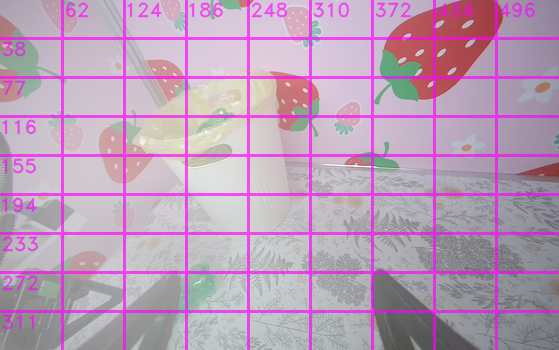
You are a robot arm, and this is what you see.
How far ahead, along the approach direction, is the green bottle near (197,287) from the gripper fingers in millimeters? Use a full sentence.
The approach-axis offset between the TCP and the green bottle near (197,287) is 182 millimetres.

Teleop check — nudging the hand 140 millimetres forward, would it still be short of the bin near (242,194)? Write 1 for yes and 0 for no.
1

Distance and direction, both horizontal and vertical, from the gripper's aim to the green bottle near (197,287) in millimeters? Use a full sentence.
You point straight at the green bottle near (197,287) after moving 149 millimetres to the left and 270 millimetres down.

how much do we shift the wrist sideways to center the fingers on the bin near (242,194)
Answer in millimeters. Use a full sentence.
To be in line with the bin near (242,194), the fingertips should slide 63 millimetres to the left.

